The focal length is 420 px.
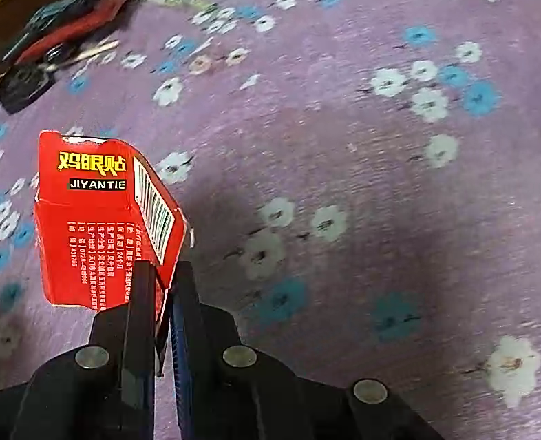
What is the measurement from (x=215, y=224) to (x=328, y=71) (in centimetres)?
13.0

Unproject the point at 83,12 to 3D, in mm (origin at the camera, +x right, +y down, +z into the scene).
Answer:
(-204, -236, 403)

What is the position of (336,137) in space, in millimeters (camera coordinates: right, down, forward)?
(39, -46, 237)

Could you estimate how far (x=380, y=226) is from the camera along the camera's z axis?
19.9cm

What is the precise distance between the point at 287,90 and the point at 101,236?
185 mm

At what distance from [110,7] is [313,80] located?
28.8 cm

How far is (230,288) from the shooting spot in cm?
20.4

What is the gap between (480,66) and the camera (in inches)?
9.05

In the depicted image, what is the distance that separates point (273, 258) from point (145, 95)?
0.20 metres

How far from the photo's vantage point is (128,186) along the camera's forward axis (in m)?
0.12

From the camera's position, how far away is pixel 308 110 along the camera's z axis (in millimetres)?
256

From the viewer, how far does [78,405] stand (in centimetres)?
6.4

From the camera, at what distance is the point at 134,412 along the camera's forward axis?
0.228 feet

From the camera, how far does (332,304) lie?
0.18m

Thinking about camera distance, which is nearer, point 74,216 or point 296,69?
point 74,216

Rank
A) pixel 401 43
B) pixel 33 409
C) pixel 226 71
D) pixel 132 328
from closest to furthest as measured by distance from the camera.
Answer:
pixel 33 409, pixel 132 328, pixel 401 43, pixel 226 71

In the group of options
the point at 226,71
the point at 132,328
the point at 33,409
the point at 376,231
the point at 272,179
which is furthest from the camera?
the point at 226,71

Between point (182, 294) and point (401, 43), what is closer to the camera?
point (182, 294)

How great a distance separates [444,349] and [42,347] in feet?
0.69

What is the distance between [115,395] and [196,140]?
0.22 metres

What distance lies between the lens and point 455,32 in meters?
0.25

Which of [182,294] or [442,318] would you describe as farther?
[442,318]

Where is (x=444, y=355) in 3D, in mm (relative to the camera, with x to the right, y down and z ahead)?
(73, 55, 156)
